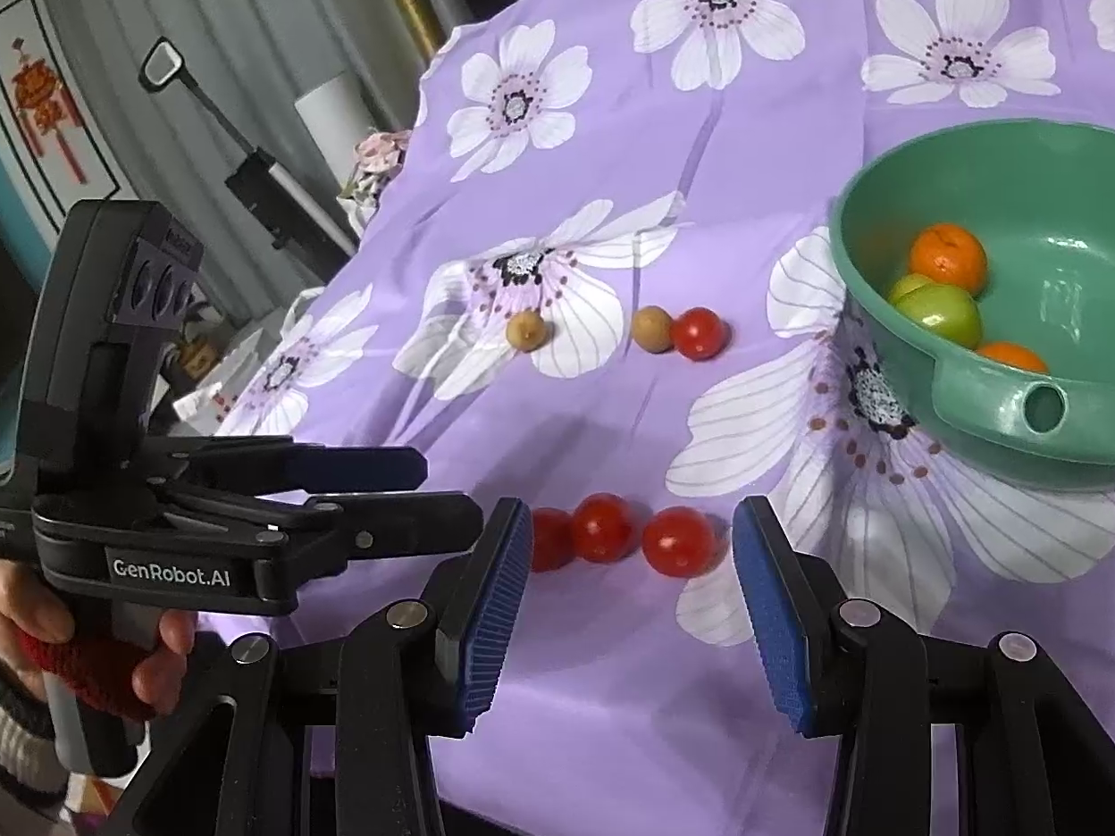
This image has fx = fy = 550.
Q1. Which direction, right or left, would the tomato at (681,543) need to go to end up on the other side of the green fruit at (943,309) as seen by the camera?
A1. Right.

Q2. Suppose the green fruit at (943,309) gets bumped rightward in the photo. Does that move it toward the centre?
A2. No.

